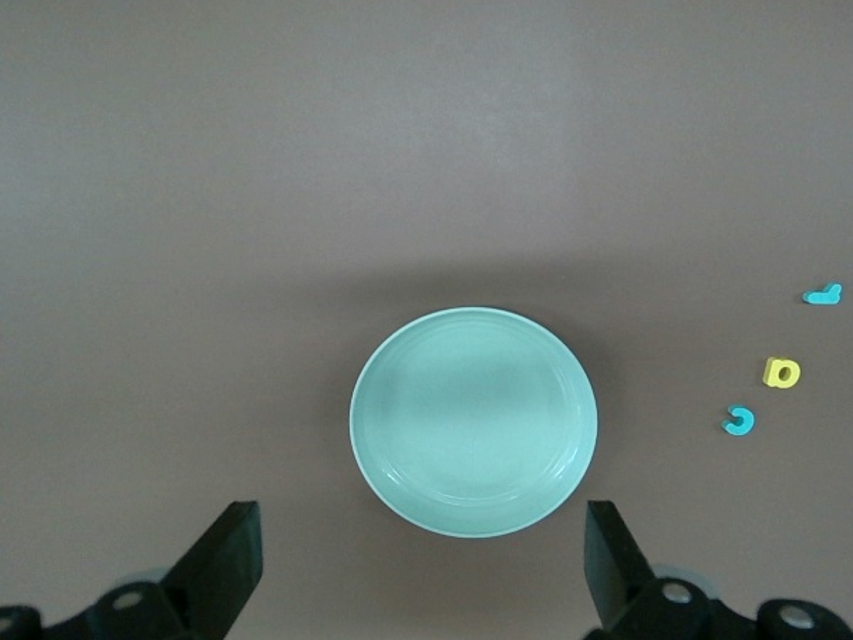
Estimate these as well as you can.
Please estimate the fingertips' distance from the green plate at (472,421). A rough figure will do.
approx. 30cm
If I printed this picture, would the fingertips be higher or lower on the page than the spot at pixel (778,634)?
higher
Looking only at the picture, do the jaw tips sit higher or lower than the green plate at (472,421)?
lower
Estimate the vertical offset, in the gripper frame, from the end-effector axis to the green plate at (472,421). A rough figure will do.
down: 6cm
